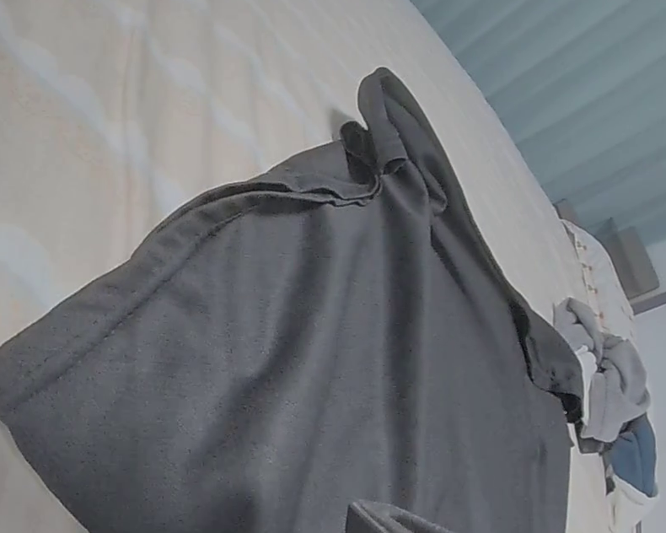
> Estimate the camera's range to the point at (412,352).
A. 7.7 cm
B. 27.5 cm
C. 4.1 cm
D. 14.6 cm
B
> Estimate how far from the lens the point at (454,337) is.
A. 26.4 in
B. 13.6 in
B
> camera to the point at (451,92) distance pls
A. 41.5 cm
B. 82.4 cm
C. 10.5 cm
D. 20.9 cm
B
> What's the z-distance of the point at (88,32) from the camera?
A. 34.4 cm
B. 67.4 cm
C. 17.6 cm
C
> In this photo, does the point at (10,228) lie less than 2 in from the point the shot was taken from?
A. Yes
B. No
B
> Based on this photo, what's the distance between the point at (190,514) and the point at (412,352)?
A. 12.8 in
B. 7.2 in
B
